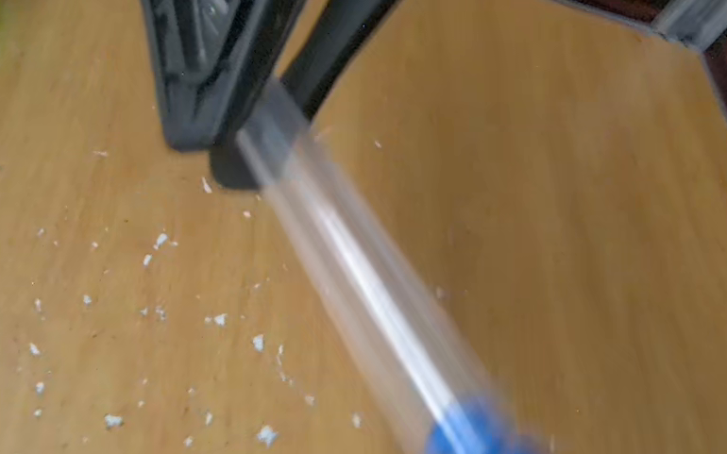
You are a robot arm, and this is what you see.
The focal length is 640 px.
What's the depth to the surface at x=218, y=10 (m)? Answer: 0.144 metres
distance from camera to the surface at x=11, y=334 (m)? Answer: 0.325 metres
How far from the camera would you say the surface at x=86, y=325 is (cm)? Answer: 34.1 centimetres
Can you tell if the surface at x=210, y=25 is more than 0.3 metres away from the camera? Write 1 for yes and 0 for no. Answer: 0
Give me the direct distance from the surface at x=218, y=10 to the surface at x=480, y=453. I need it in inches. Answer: 4.1 inches
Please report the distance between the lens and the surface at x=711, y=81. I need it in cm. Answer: 72.7 centimetres
